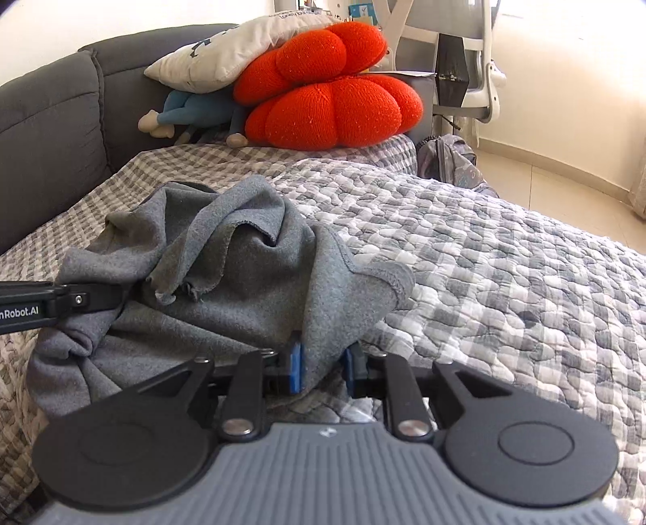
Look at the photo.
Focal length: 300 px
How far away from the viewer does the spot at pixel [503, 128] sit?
65.5 in
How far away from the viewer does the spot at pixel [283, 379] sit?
3.4 in
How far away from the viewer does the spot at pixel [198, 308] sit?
6.2 in
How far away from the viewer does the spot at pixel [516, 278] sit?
7.9 in
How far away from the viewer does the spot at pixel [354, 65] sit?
19.7 in
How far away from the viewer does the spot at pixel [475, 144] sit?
67.5 in
